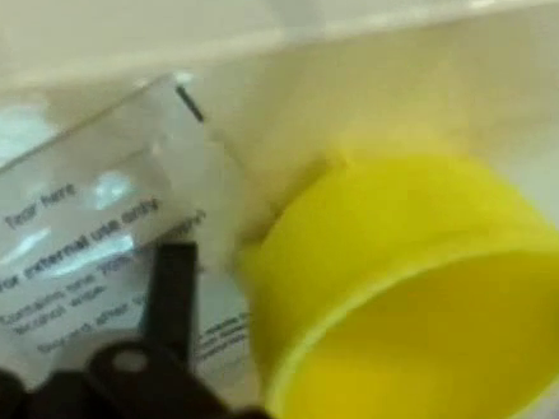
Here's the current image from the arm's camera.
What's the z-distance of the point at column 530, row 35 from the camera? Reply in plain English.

It's roughly 0.157m from the lens.

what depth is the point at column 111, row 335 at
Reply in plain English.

Around 0.182m.

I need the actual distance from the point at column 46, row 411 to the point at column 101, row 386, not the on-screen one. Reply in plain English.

Somewhere around 0.008m.

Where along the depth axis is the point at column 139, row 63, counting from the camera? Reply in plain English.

I'd say 0.142m.

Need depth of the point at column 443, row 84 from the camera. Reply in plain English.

Estimated at 0.160m.

